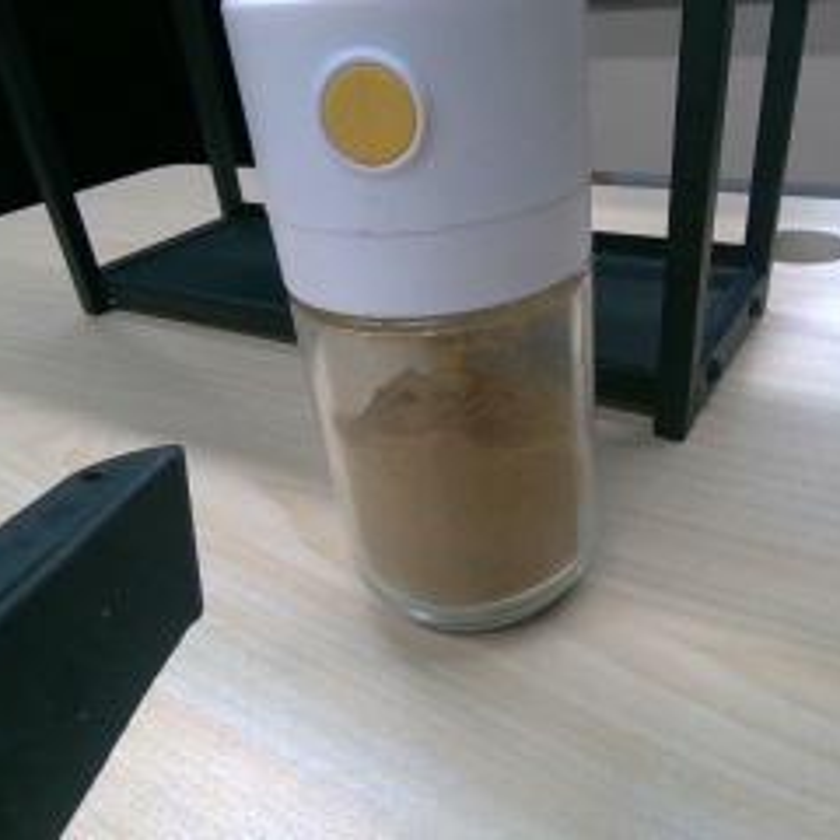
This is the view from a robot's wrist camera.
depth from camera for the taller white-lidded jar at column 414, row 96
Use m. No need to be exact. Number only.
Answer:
0.09
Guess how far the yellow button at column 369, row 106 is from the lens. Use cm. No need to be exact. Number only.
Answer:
9
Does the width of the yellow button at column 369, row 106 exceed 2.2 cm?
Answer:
no
